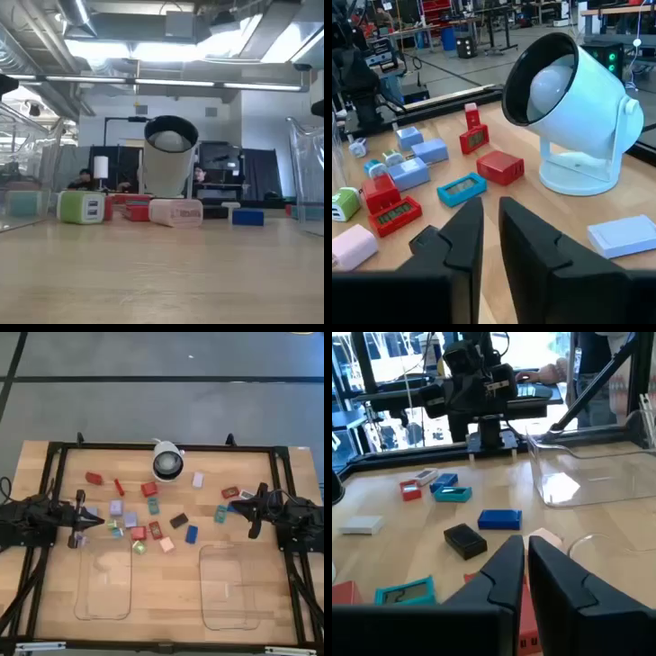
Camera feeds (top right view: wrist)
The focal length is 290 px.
What two moves in the plane at right angles to the fingers would put the TCP in line with the pink plug seen at (349, 247)? In mm, please. Leave out the unit. Count right and down as positive.
(-136, 142)
Teleop check — nudging the hand 110 mm forward, would it still be short of the pink plug seen at (349, 247)?
Yep
